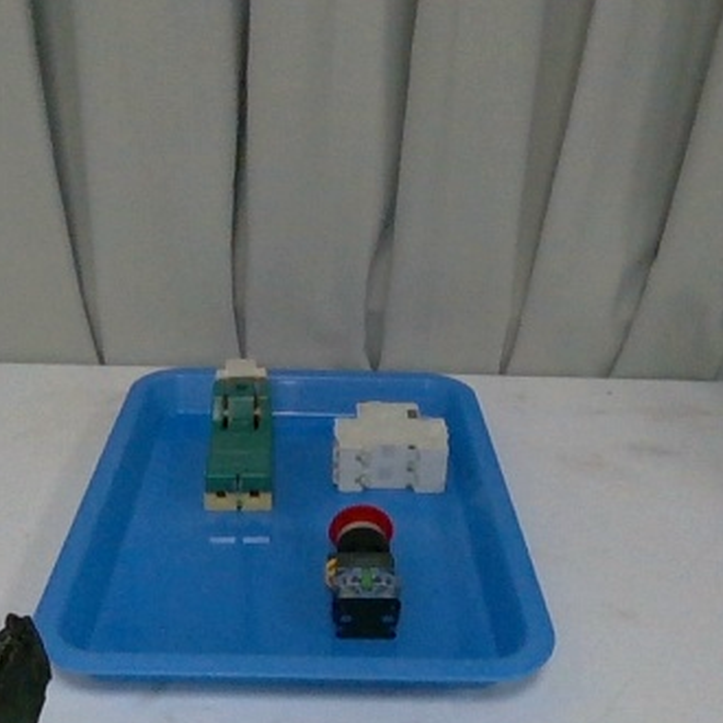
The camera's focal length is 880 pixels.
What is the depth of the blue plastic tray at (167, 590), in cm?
51.9
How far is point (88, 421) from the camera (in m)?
0.68
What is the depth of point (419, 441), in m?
0.59
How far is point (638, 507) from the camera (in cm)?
59.5
